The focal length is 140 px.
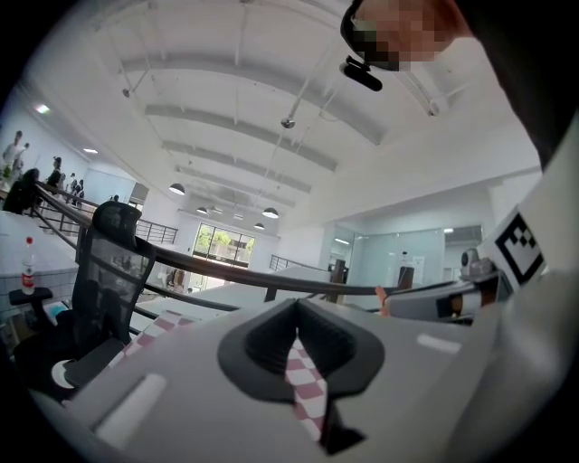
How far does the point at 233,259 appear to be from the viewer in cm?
545.4

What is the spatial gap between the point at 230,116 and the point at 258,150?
1185mm

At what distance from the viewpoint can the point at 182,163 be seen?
399.6cm

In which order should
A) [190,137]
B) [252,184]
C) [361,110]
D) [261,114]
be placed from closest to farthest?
[361,110]
[261,114]
[190,137]
[252,184]

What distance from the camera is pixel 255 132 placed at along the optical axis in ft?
9.095

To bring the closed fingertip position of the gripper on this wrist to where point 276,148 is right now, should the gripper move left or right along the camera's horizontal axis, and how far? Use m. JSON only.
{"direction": "left", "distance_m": 0.321}

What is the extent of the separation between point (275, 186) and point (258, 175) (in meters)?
0.795

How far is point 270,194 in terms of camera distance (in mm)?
5532

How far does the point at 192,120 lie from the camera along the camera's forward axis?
89.10 inches

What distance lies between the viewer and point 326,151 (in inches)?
121.96

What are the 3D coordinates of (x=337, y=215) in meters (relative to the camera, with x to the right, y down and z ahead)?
(1.088, -0.364, 3.160)

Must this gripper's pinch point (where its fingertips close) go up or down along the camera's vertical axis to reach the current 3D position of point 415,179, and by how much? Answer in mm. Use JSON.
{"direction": "up", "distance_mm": 780}

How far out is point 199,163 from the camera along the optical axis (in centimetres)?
398.0

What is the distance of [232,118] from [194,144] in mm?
1807

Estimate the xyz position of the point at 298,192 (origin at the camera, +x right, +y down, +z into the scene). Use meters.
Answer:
(0.213, -1.459, 5.012)

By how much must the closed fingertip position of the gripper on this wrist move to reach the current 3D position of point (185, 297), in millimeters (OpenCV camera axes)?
(-592, 313, 476)

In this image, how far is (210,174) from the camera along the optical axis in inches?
184.55

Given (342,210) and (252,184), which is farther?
(252,184)

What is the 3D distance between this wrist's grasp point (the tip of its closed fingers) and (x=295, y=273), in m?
2.333

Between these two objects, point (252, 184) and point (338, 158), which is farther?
point (252, 184)

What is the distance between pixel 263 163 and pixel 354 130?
2.846 m

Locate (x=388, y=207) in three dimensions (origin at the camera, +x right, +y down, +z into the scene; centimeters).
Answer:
(160.5, -39.0, 199.1)

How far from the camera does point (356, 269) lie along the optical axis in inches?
167.42

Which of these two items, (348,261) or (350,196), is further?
(348,261)

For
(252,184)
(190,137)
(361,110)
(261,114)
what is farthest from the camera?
(252,184)

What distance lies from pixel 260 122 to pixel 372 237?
4.596 metres

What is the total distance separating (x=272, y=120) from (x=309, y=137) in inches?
35.57
